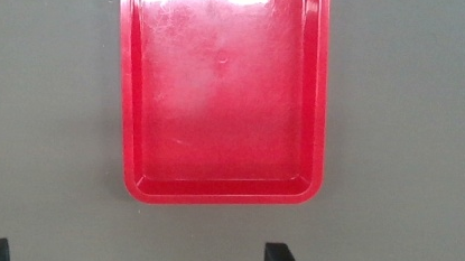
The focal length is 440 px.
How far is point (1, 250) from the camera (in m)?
0.145
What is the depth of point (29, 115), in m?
0.604
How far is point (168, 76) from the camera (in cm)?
59.0
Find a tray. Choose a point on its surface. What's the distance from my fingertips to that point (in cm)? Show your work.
Where the fingertips would meet: pixel (141, 251), depth ≈ 16.4 cm
Tray: pixel (225, 75), depth ≈ 58.7 cm
Ahead = object depth - fingertip depth = 58.7 - 16.4 = 42.3 cm
Right of the fingertips ≈ 8.6 cm
Down from the fingertips ≈ -8.4 cm
Total distance = √(ahead² + right² + down²) = √(42.3² + 8.6² + (-8.4)²) = 44.0 cm
